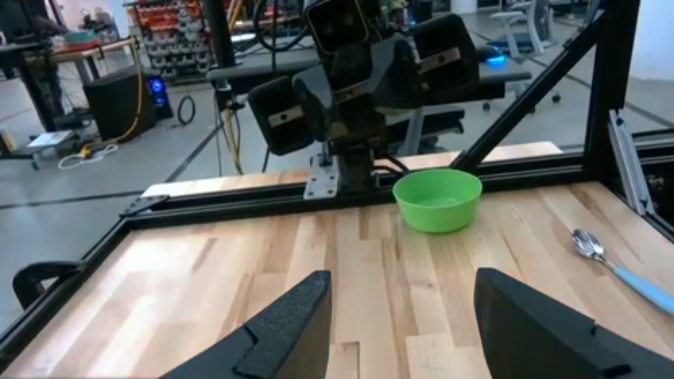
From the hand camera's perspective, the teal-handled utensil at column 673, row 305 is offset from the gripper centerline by 6 in down.
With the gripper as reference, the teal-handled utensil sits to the right.
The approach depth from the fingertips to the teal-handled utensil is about 10 in.
